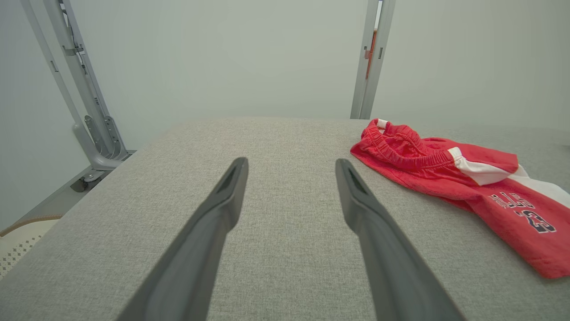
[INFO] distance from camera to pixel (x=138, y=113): 876 mm
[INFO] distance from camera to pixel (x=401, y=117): 820 mm
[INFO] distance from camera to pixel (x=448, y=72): 730 mm
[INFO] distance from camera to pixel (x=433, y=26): 667 mm
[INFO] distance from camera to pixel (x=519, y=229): 203 mm
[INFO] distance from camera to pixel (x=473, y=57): 704 mm
